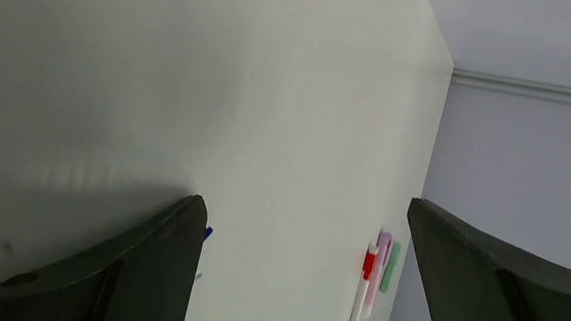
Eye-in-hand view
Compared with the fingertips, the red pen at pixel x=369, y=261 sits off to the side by 6.8 centimeters right.
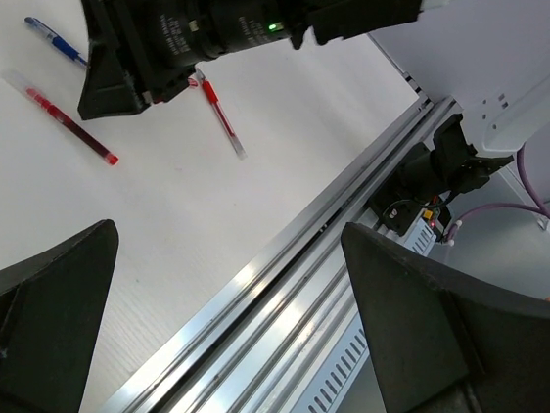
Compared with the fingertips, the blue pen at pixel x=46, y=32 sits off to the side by 21.1 centimeters left.
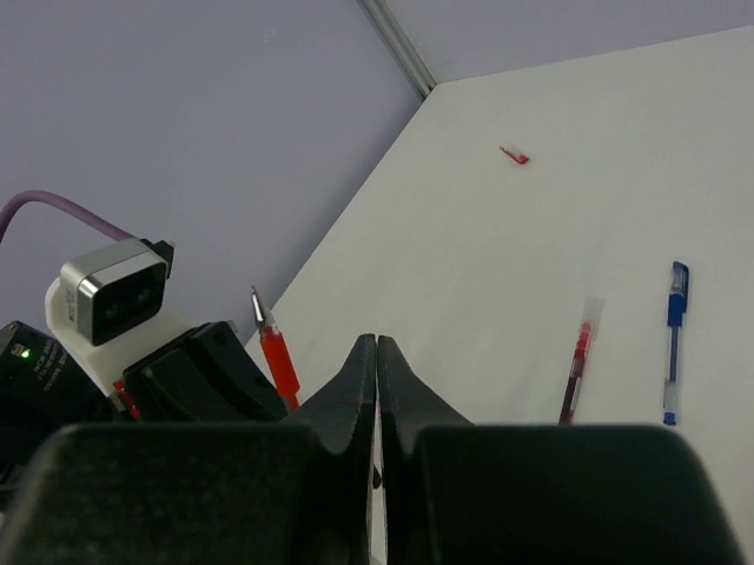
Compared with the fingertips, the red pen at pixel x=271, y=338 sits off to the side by 4.6 centimeters left.
